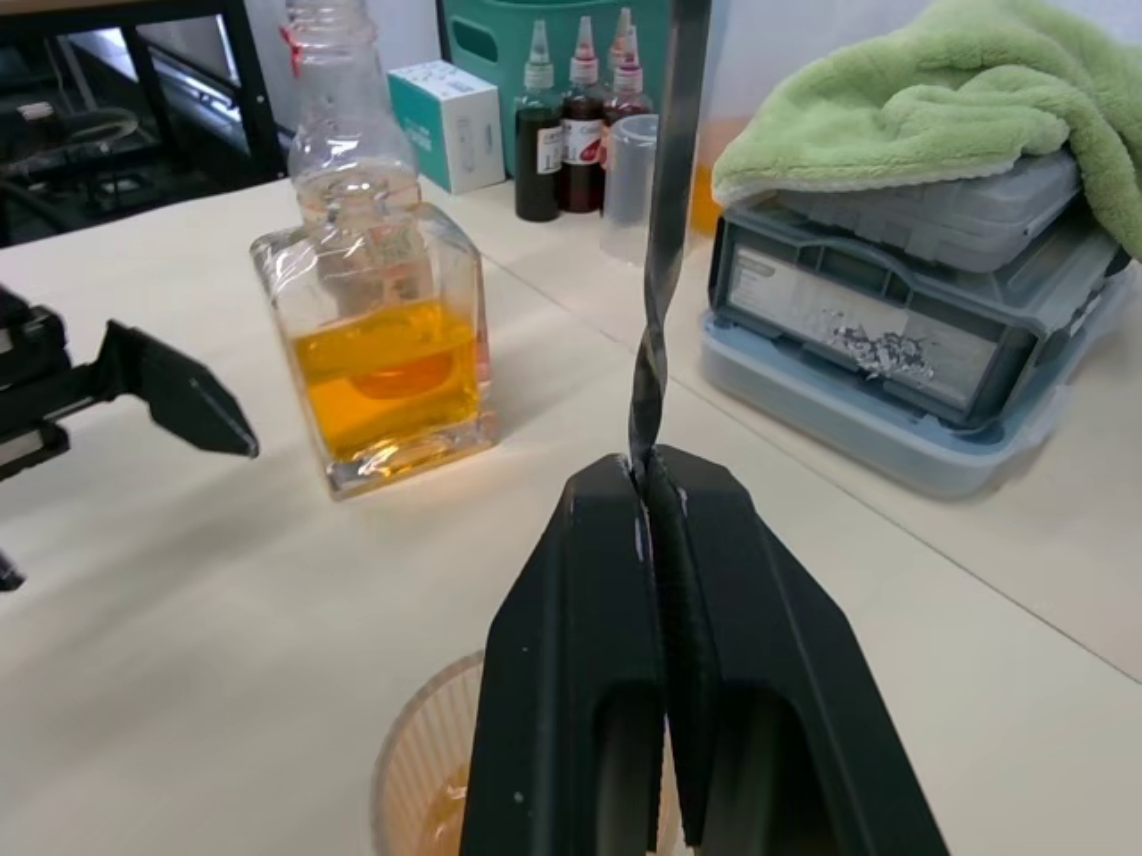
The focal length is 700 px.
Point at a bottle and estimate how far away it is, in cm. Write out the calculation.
Position in the image: (537, 107)
Edge pixels: (516, 121), (561, 121)
Span in the image = 561 - 516 = 45 px
True span ≈ 3.4 cm
Depth = focal length · true span / span in the image = 700 · 3.4 / 45 = 52.9 cm
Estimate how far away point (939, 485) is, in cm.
33.0
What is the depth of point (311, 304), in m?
0.285
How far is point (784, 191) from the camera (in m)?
0.357
